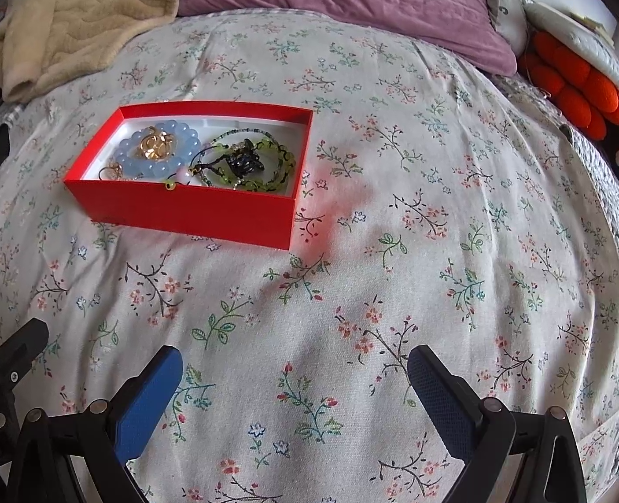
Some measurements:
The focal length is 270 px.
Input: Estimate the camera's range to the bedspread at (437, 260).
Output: 19.4 centimeters
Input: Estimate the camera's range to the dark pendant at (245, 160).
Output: 17.0 centimeters
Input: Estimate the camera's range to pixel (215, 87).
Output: 27.3 centimeters
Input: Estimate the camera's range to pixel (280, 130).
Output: 19.0 centimeters
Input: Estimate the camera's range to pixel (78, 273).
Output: 15.8 centimeters
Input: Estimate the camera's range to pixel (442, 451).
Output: 12.6 centimeters
